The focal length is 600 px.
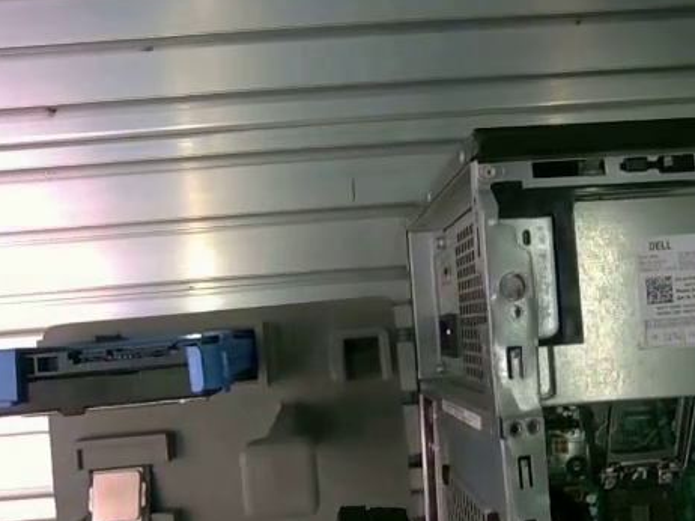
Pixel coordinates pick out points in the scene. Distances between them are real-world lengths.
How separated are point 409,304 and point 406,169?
88 mm

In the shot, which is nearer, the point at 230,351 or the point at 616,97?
the point at 230,351

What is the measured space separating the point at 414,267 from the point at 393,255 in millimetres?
18

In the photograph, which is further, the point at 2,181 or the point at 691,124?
the point at 2,181

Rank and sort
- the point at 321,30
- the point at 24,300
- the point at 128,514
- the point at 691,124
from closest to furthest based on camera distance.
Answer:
the point at 691,124 → the point at 128,514 → the point at 24,300 → the point at 321,30

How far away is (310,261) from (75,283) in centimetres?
15.0

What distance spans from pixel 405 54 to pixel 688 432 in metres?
0.293

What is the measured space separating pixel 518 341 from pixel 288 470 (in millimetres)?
99

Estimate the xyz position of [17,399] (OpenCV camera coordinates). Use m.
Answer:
(-0.120, 0.050, 0.209)

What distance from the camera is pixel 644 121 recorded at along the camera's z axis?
22.1cm

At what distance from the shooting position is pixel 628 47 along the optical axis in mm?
412

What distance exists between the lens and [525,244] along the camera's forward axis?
0.213m

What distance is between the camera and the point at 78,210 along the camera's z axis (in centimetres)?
38.0

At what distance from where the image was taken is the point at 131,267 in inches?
14.83

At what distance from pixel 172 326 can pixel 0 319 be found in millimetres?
110

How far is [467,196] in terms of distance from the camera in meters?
0.274

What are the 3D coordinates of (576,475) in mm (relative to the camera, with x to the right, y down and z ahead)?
(139, 130, 355)

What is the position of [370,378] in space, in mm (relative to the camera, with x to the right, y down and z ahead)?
(14, 71, 355)

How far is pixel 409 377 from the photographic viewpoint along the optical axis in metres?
0.375

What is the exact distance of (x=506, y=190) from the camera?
218 mm

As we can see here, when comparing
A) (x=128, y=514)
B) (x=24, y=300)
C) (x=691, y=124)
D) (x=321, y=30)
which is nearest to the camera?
(x=691, y=124)

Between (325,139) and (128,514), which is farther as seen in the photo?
(325,139)

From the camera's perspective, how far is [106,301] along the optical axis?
0.373 m
